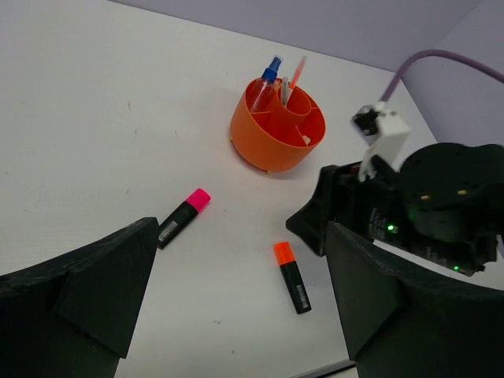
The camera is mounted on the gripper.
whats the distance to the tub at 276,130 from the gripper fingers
365 millimeters
